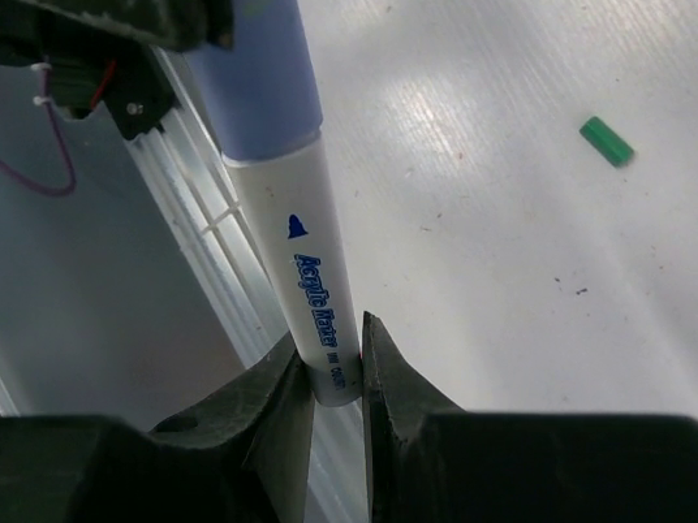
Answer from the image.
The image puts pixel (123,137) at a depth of 47.7 centimeters.
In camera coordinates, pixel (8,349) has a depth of 65.3 centimeters.
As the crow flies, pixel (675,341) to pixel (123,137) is 47.0 centimeters.
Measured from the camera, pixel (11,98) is 54.4 centimeters away.
